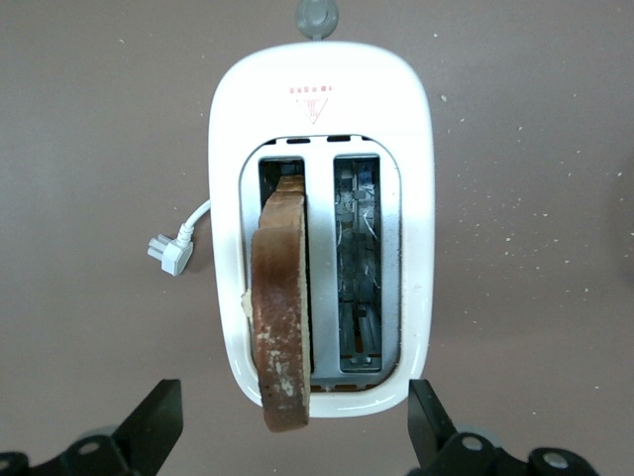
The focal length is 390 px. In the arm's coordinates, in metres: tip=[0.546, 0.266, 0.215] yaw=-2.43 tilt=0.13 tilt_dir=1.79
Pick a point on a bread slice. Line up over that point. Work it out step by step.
Bread slice: at (279, 317)
Where the gripper would land: (296, 387)
Error right in the picture ≈ -0.004 m
Error up in the picture ≈ 0.037 m
Picture right, in the arm's axes = (cos(yaw), sin(yaw)) = (cos(-2.43), sin(-2.43)) = (-0.757, -0.653)
Picture up, in the arm's axes = (-sin(yaw), cos(yaw)) = (0.653, -0.757)
Move = error right * picture right + error up * picture up = -0.004 * (-0.757, -0.653) + 0.037 * (0.653, -0.757) = (0.027, -0.025) m
New position = tip + move = (0.546, 0.266) + (0.027, -0.025) = (0.573, 0.241) m
Distance to move = sqrt(0.027^2 + (-0.025)^2) = 0.037 m
Lined up to begin with (within 0.02 m)? 0.037 >= 0.02, so no
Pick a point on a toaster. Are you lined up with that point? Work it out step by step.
Toaster: at (317, 110)
Where the gripper would land: (296, 387)
Error right in the picture ≈ 0.007 m
Error up in the picture ≈ 0.121 m
Picture right, in the arm's axes = (cos(yaw), sin(yaw)) = (cos(-2.43), sin(-2.43)) = (-0.757, -0.653)
Picture up, in the arm's axes = (-sin(yaw), cos(yaw)) = (0.653, -0.757)
Move = error right * picture right + error up * picture up = 0.007 * (-0.757, -0.653) + 0.121 * (0.653, -0.757) = (0.074, -0.096) m
New position = tip + move = (0.546, 0.266) + (0.074, -0.096) = (0.620, 0.170) m
Distance to move = sqrt(0.074^2 + (-0.096)^2) = 0.121 m
Lined up (within 0.02 m)? 0.121 >= 0.02, so no
